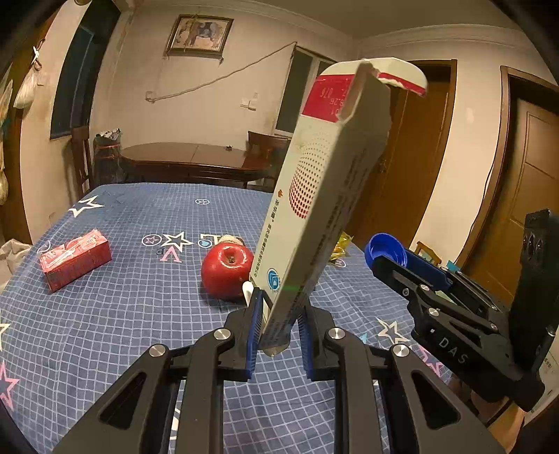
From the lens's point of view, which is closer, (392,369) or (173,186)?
(392,369)

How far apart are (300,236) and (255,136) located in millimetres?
2133

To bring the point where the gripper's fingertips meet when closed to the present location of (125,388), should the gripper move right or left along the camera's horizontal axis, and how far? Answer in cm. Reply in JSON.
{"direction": "left", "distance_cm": 4.7}

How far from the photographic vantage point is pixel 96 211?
1.287 feet

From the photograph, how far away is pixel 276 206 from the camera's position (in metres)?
0.091

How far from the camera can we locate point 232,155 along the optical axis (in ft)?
4.781

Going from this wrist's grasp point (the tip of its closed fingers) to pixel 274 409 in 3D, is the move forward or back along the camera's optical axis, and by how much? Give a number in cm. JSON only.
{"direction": "forward", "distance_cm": 3.4}

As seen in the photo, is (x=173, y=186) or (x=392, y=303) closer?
(x=392, y=303)

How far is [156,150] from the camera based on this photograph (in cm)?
121.9

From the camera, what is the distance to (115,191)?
506 millimetres

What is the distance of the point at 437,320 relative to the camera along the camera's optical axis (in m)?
0.083

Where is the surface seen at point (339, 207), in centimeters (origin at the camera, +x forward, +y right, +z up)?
(6.6, 1.9, 1.0)

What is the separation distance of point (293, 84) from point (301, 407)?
8.356 feet

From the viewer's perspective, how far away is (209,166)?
3.297 ft

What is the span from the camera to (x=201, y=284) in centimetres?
30.1

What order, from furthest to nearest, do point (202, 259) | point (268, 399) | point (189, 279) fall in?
point (202, 259) > point (189, 279) > point (268, 399)

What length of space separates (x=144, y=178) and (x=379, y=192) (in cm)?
203.0

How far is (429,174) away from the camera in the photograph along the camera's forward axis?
138.2cm

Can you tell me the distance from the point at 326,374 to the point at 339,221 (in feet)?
0.174

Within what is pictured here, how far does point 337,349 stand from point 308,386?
0.178m

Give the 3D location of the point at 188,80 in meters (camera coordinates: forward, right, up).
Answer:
(1.538, -0.900, 1.562)

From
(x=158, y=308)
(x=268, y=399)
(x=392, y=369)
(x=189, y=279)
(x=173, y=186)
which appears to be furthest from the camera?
(x=173, y=186)

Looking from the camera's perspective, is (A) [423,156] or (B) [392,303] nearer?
(B) [392,303]

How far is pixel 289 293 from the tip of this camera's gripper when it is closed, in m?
0.049

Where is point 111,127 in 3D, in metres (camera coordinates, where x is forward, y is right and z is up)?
(1.478, -1.756, 1.159)

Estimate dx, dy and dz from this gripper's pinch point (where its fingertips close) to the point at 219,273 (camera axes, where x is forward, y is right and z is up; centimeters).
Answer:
(12.9, -7.5, -1.0)

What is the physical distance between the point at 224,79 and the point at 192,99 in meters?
0.378
